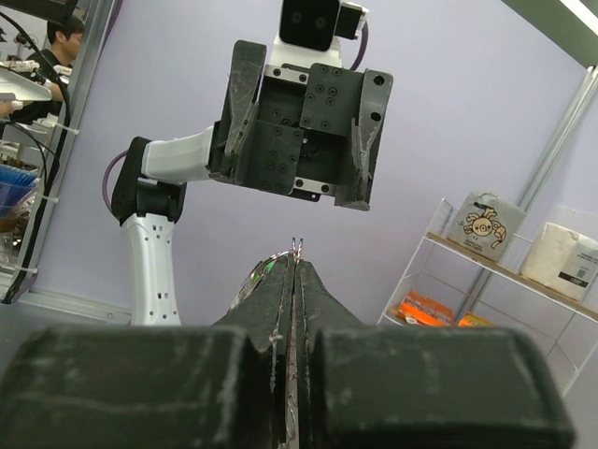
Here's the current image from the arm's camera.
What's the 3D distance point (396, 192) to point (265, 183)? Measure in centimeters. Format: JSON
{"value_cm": 63.5}
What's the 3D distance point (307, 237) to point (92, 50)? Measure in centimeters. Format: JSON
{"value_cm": 54.2}
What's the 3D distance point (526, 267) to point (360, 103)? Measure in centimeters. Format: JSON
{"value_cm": 59.8}
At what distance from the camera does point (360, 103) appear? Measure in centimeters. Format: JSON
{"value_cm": 25.3}
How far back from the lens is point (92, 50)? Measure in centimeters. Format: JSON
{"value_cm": 64.0}
